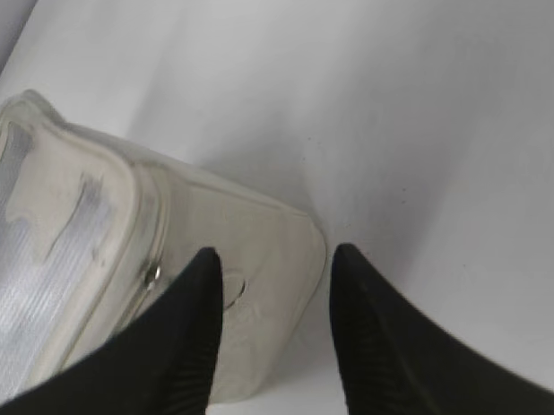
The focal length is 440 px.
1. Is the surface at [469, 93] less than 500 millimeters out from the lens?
Yes.
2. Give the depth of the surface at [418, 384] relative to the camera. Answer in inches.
It's roughly 2.5 inches from the lens.
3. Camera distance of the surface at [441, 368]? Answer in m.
I'd say 0.067 meters.
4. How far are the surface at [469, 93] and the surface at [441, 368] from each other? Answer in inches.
roughly 5.9 inches
